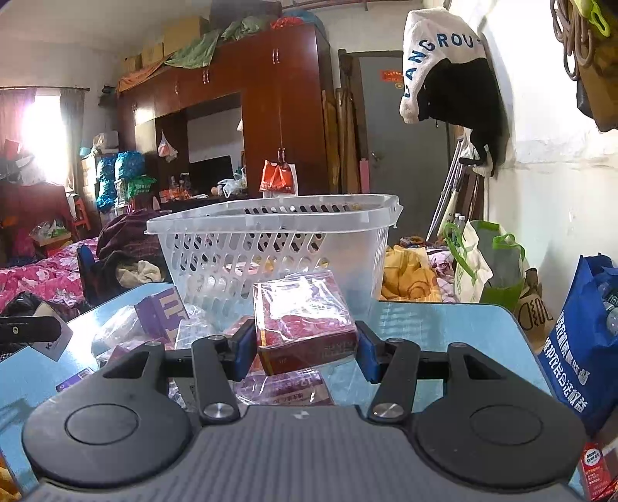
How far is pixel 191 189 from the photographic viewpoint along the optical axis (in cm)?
304.0

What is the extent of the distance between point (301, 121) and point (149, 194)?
1.859 m

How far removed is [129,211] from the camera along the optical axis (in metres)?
2.621

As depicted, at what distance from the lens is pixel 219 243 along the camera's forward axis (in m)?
0.271

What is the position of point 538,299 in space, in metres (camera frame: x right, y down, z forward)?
(0.732, 0.130, 0.680)

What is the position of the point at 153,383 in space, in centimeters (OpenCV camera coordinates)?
(-3.9, 3.2, 6.1)

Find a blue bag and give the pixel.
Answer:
[579, 348]

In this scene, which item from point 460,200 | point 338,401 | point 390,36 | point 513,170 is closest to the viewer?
point 338,401

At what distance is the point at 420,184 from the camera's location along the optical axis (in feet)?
7.999

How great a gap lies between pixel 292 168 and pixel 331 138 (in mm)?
449

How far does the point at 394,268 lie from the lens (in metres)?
1.028

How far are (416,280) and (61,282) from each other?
5.177ft

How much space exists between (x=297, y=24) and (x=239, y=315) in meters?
2.770

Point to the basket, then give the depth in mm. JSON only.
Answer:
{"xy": [270, 247], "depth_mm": 249}

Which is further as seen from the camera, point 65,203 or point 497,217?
point 65,203

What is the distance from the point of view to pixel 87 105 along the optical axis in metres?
2.608

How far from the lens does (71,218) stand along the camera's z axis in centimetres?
244.8

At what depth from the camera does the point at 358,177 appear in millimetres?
2633

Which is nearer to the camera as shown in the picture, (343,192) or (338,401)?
(338,401)
